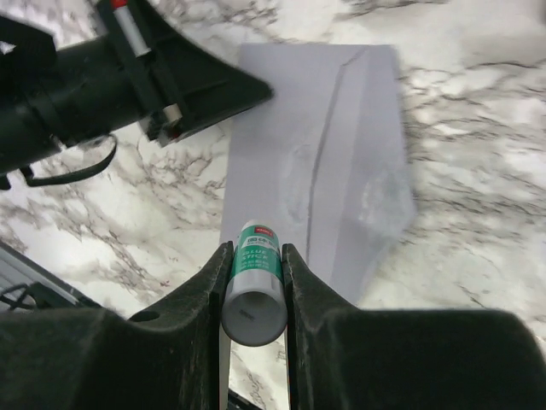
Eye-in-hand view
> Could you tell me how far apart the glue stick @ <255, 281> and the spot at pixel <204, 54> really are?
19.9cm
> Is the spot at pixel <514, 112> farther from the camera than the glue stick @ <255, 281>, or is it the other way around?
the spot at pixel <514, 112>
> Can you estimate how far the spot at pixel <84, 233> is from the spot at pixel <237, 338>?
39.0cm
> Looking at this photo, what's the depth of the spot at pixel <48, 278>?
46.4cm
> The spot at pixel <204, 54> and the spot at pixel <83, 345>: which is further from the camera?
the spot at pixel <204, 54>
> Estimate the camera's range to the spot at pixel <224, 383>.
9.1cm
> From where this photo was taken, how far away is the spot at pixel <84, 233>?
41.5cm
